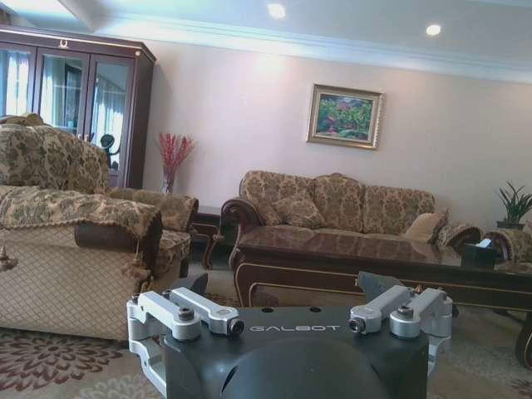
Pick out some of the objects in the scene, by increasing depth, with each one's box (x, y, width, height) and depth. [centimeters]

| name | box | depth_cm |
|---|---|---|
| floral patterned sofa | [0, 114, 198, 225] | 129.4 |
| floral area rug | [0, 269, 532, 130] | 166.0 |
| black tissue box | [461, 244, 35, 24] | 181.8 |
| floral patterned sofa | [485, 220, 47, 53] | 243.0 |
| wooden side table | [192, 205, 32, 64] | 281.3 |
| patterned throw pillow | [254, 200, 28, 26] | 285.0 |
| patterned throw pillow | [402, 209, 47, 35] | 296.9 |
| patterned throw pillow | [272, 190, 53, 39] | 310.1 |
| dark wood cabinet | [0, 25, 155, 163] | 318.0 |
| floral patterned sofa | [222, 170, 260, 83] | 333.3 |
| glass vase | [161, 175, 14, 19] | 336.0 |
| green potted plant | [497, 181, 35, 48] | 338.5 |
| red dried flower bouquet | [159, 133, 36, 60] | 343.1 |
| framed landscape painting | [308, 85, 75, 65] | 358.4 |

